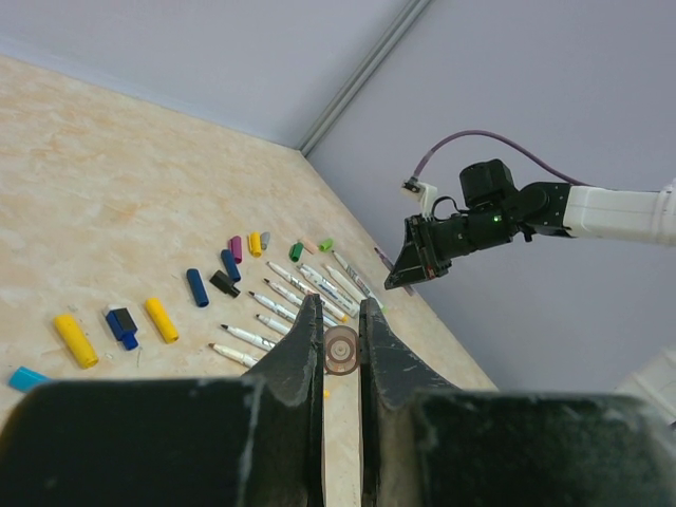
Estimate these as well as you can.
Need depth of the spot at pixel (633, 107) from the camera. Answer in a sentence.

The spot at pixel (633, 107) is at a depth of 69.4 centimeters.

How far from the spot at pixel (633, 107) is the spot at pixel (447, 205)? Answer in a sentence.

A straight line from the spot at pixel (447, 205) to the spot at pixel (633, 107) would be 34.9 centimeters long.

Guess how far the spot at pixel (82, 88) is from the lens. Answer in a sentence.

Relative to the camera, the spot at pixel (82, 88) sits at a depth of 53.6 centimeters.

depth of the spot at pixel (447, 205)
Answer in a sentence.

From the lens, the spot at pixel (447, 205) is about 82.7 centimeters away.

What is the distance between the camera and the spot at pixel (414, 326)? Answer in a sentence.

In this image, the depth of the spot at pixel (414, 326) is roughly 70.4 centimeters.

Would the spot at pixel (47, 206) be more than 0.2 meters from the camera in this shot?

yes

